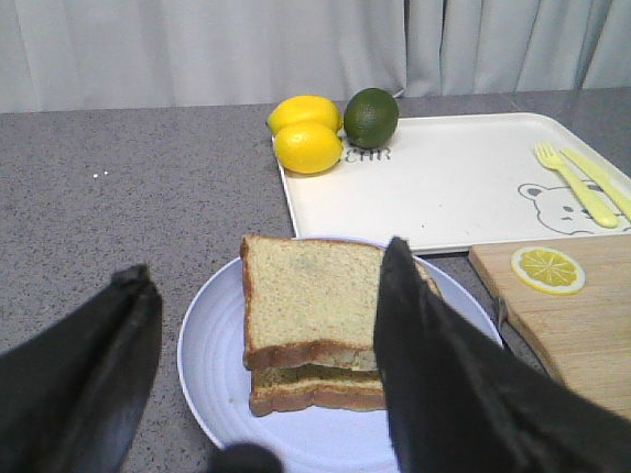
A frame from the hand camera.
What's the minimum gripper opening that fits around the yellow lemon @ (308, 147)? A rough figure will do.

Somewhere near 75 millimeters.

